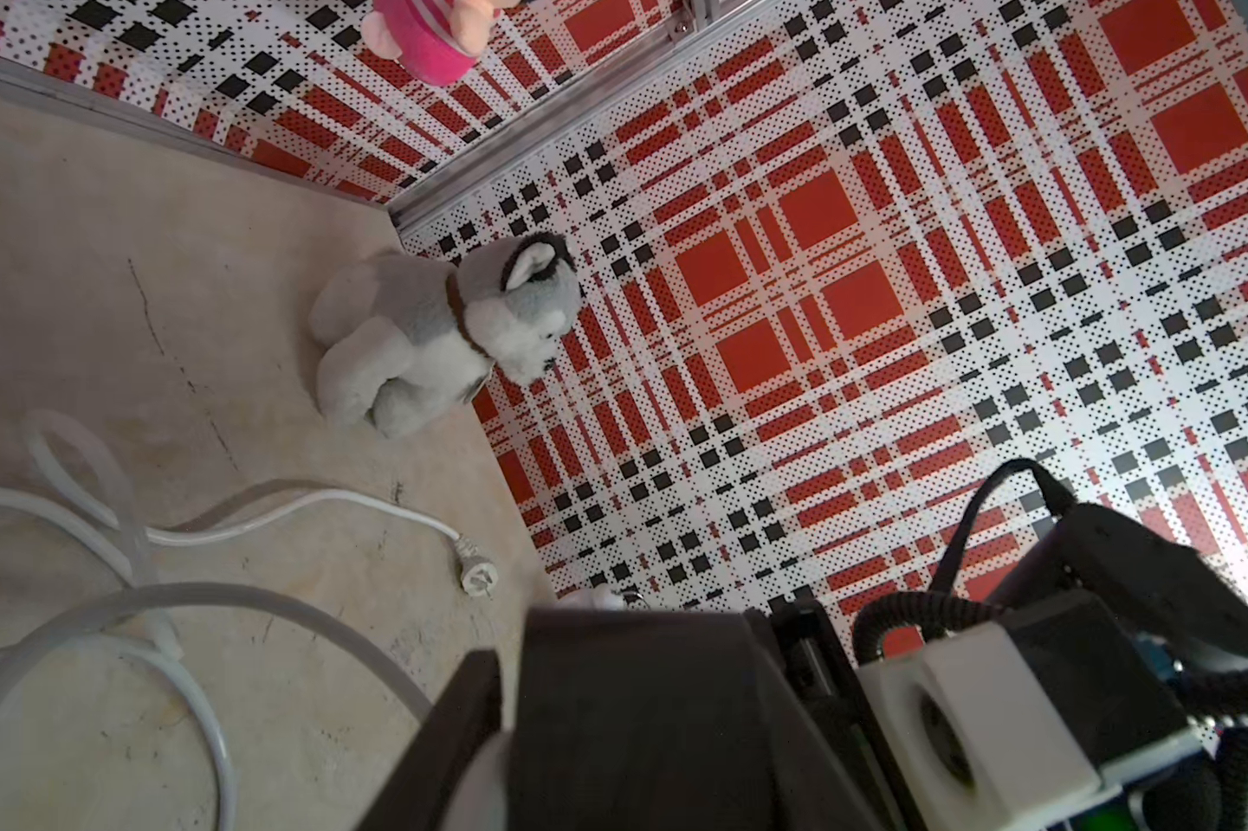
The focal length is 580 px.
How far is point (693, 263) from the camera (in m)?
0.74
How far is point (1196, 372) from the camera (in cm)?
62.7
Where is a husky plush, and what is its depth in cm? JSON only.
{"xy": [415, 325], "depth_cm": 49.2}
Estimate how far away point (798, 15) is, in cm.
70.3
